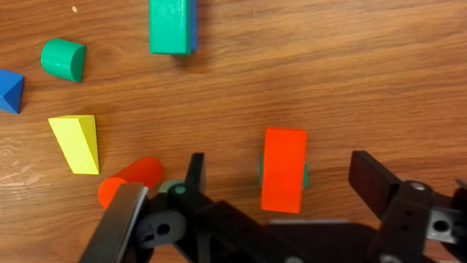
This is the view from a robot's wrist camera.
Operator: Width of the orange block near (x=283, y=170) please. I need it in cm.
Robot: 2.8 cm
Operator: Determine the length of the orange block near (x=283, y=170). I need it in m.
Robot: 0.061 m
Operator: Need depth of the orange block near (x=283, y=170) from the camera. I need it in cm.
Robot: 19.1 cm
